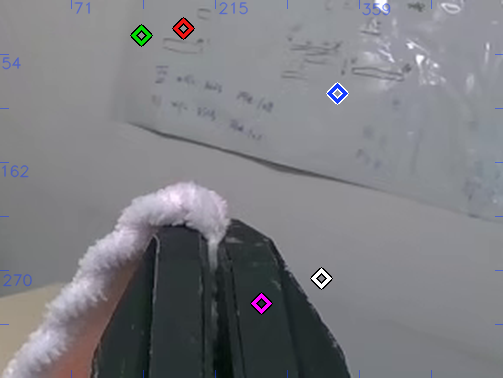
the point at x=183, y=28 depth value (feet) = 4.3
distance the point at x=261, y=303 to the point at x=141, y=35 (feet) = 4.3
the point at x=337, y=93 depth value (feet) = 4.1
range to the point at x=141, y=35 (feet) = 4.4
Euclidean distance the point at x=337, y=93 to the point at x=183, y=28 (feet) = 1.1
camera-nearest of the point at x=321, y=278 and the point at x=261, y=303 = point at x=261, y=303
